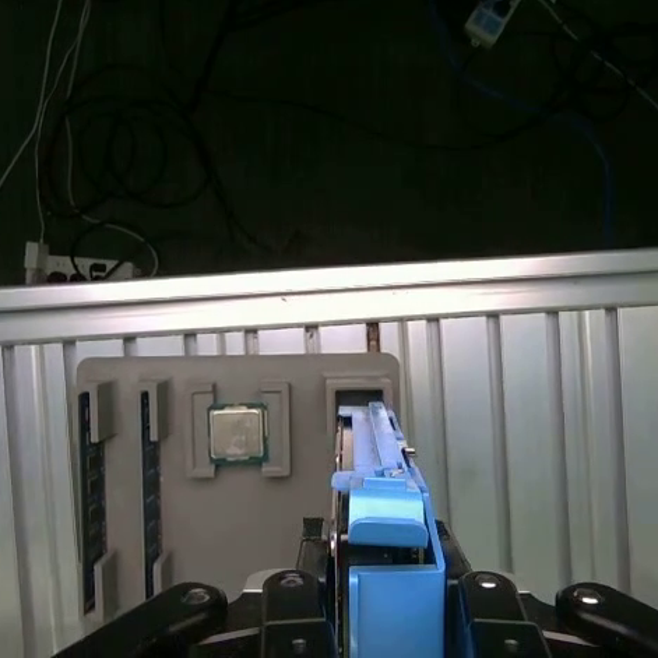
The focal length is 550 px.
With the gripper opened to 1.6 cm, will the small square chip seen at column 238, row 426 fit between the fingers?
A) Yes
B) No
B
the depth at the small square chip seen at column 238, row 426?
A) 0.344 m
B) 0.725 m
A
